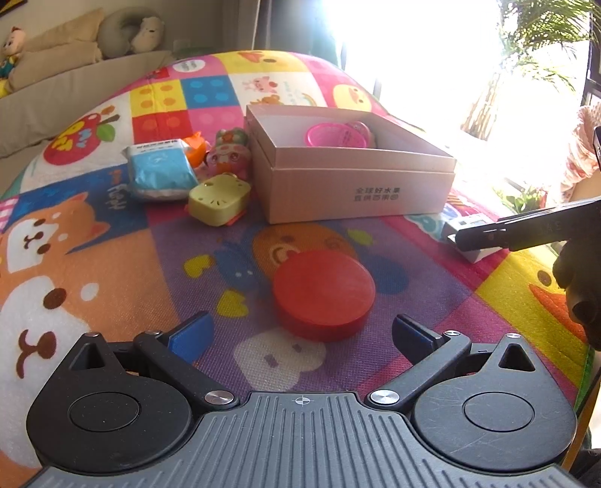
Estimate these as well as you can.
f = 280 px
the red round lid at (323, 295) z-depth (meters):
0.161
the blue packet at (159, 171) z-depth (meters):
0.230
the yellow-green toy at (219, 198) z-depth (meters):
0.216
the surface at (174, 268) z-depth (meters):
0.186
